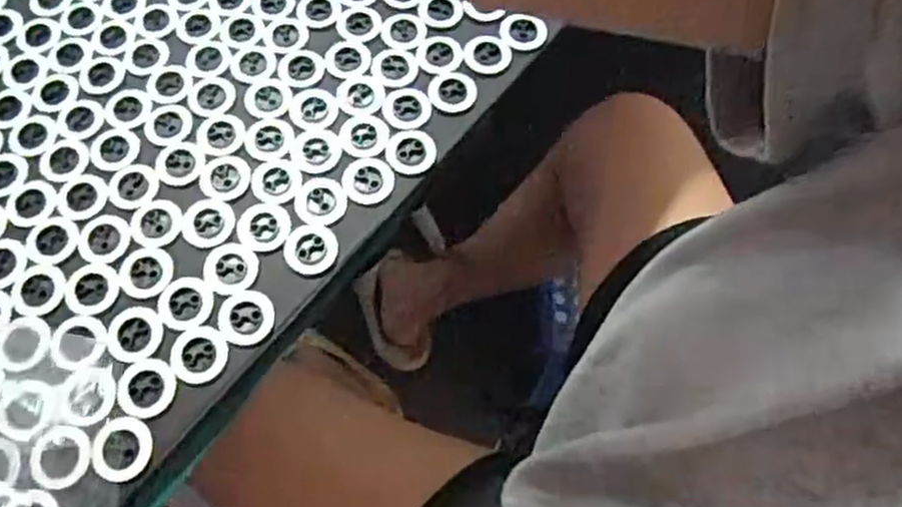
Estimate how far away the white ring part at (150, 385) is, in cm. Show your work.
Edge pixels: (146, 359), (146, 420)
Actual span ≈ 3.0 cm
Span in the image = 420 - 359 = 61 px
Focal length ≈ 750 px
Depth = focal length * actual span / span in the image = 750 * 3.0 / 61 = 36.9 cm
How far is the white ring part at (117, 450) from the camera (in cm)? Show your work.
Edge pixels: (121, 416), (121, 483)
Actual span ≈ 3.2 cm
Span in the image = 483 - 416 = 67 px
Depth = focal length * actual span / span in the image = 750 * 3.2 / 67 = 35.8 cm
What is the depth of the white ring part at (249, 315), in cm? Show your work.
Edge pixels: (246, 290), (246, 347)
Actual span ≈ 3.0 cm
Span in the image = 347 - 290 = 57 px
Depth = focal length * actual span / span in the image = 750 * 3.0 / 57 = 39.5 cm
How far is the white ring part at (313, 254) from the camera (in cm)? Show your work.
Edge pixels: (282, 251), (338, 250)
Actual span ≈ 3.0 cm
Span in the image = sqrt((338 - 282)^2 + (251 - 250)^2) = 56 px
Depth = focal length * actual span / span in the image = 750 * 3.0 / 56 = 40.2 cm
